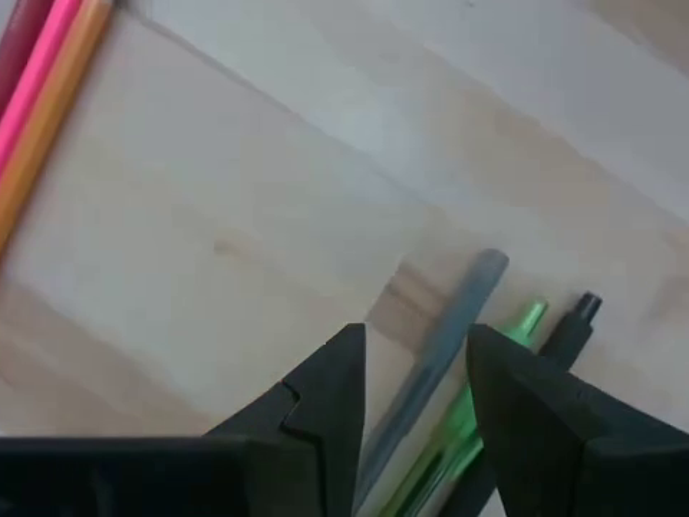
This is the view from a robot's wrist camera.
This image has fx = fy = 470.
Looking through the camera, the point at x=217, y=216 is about 15.2 centimetres away.
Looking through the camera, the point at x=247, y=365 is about 14.8 centimetres away.
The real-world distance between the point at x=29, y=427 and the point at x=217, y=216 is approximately 8.7 centimetres.
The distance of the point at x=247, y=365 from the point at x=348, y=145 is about 7.7 centimetres.
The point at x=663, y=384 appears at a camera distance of 14.3 centimetres.
